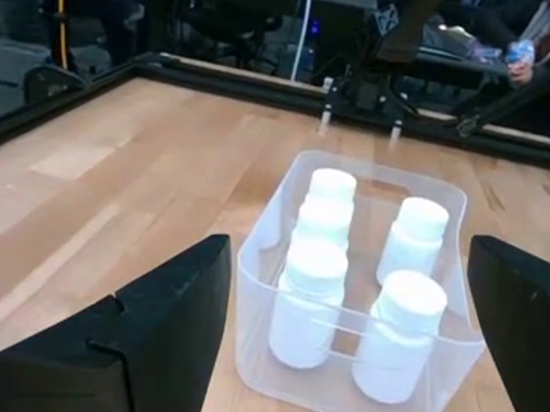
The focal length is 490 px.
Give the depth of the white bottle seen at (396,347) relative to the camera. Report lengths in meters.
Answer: About 0.246 m from the camera.
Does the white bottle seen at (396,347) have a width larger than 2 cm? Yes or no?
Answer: yes
